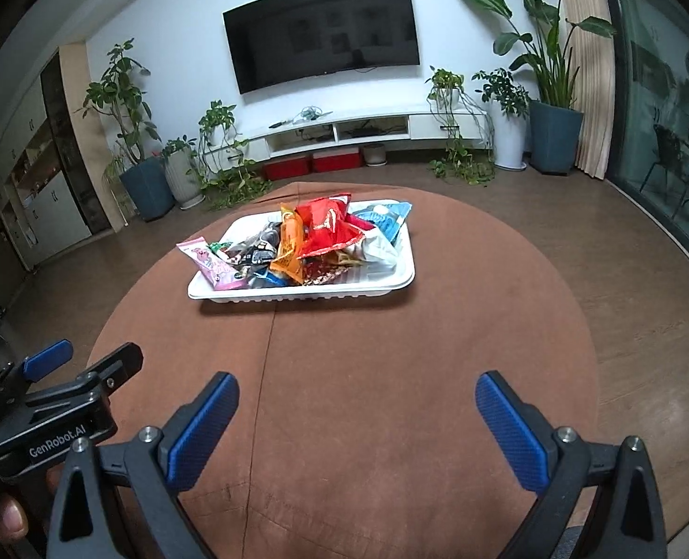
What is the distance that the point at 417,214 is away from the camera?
405 millimetres

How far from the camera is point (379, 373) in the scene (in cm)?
22.0

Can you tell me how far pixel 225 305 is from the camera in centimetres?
31.9

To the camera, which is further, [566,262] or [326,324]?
[566,262]

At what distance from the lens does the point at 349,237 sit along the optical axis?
11.99 inches

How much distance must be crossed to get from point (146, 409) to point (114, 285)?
5.798ft

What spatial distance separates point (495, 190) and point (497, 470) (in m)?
1.776

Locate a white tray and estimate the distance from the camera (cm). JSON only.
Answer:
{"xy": [303, 293], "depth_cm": 29.1}

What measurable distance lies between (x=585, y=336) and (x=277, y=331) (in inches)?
11.85

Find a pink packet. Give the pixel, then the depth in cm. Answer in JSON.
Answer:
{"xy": [207, 262], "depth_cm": 33.2}

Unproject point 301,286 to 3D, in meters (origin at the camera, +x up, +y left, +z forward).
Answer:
(-0.008, 0.044, 0.297)

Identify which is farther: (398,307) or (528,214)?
(528,214)

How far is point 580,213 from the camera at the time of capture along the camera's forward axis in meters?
1.274

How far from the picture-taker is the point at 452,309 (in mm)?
257

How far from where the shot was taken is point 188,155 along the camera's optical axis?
1834mm

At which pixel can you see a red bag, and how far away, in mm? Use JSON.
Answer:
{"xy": [325, 226], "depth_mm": 315}

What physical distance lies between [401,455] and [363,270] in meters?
0.206

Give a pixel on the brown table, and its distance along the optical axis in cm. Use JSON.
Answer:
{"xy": [356, 341], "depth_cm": 25.0}

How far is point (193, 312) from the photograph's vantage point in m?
0.318

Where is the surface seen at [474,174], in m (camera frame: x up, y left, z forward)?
(0.714, -0.857, 1.684)

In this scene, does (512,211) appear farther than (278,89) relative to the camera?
No
